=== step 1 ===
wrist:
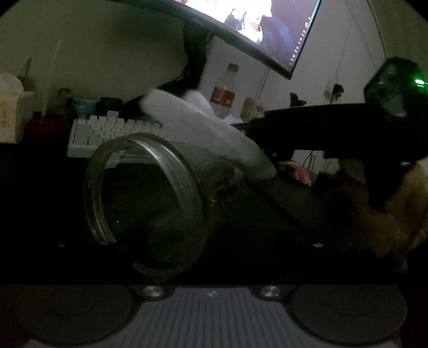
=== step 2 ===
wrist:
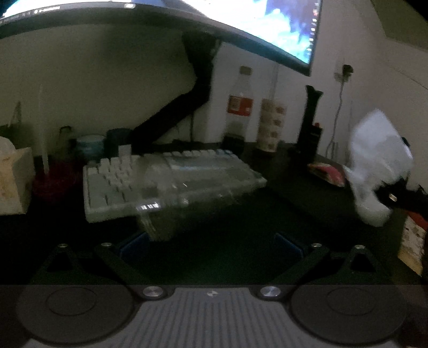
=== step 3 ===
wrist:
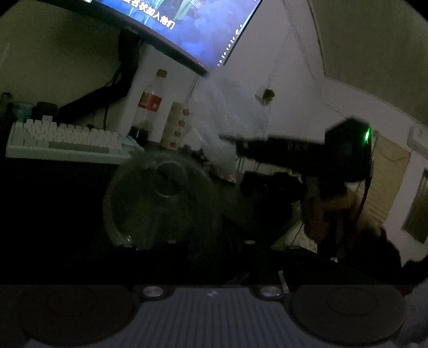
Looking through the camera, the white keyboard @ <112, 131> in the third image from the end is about 0.29m away.
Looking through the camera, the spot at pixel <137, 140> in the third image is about 0.54m away.
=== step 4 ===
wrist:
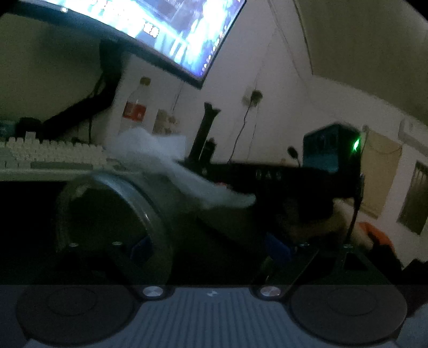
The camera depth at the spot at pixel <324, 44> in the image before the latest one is 1.47m.
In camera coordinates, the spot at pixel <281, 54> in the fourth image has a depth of 1.28m.
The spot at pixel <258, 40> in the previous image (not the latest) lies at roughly 0.89m from the camera.
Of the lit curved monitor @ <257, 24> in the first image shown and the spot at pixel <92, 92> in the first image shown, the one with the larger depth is the spot at pixel <92, 92> in the first image shown.
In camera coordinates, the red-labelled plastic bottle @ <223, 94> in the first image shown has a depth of 0.49m.
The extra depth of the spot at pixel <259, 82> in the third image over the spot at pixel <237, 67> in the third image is 0.19m.
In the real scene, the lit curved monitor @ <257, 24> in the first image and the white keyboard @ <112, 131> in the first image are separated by 0.35m, point to point.
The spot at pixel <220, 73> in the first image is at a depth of 0.59m.
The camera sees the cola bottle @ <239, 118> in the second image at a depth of 0.47m.
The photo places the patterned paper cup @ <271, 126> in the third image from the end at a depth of 0.55m.
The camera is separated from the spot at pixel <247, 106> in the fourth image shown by 1.21m.
